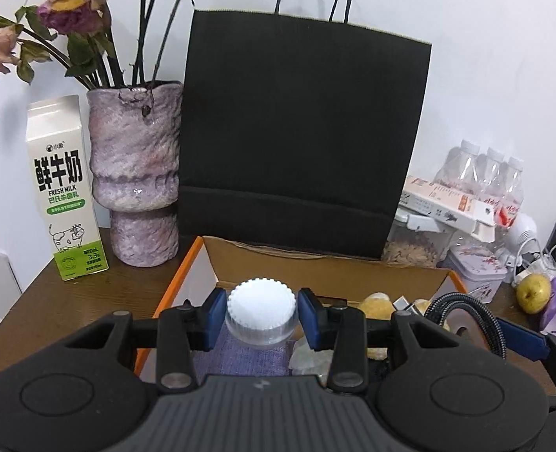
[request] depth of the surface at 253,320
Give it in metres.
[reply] 0.129 m
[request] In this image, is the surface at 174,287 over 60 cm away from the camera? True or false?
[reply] false
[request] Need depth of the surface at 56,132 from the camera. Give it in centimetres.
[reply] 23.8 cm
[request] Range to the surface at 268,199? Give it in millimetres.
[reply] 322 mm
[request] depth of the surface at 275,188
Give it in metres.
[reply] 0.317 m
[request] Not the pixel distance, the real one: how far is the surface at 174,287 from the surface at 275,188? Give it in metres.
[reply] 0.148 m
